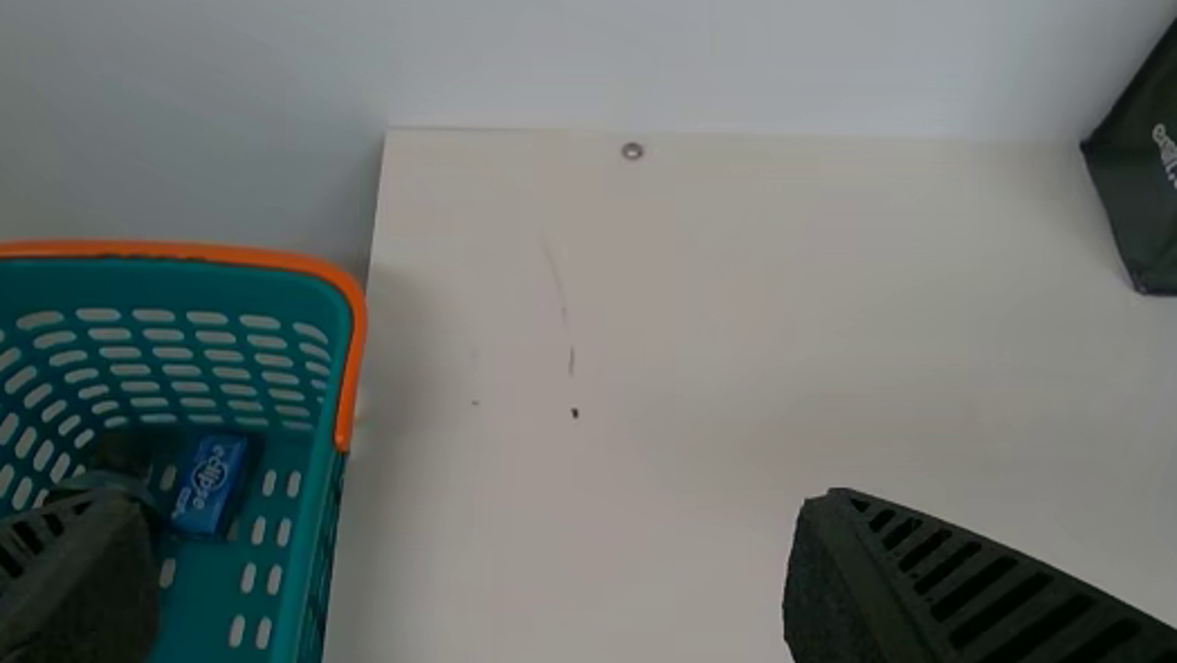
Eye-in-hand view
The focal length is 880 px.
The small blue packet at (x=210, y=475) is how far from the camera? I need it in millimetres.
602 millimetres
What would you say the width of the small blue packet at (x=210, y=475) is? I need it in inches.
1.6 inches
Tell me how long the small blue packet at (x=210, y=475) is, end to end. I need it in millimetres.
76 millimetres
